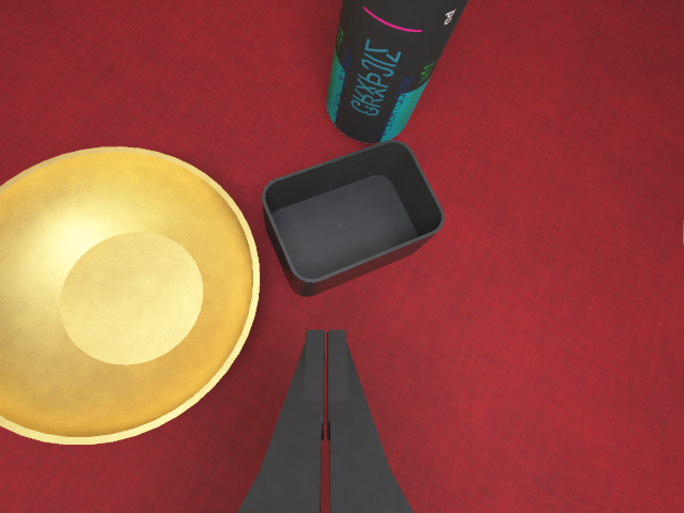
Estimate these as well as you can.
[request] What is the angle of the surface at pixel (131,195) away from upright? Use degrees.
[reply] 47
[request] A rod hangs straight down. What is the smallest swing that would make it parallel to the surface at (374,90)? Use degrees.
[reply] 0
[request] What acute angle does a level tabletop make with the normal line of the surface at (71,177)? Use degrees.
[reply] 26
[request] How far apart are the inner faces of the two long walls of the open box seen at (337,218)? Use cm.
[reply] 5
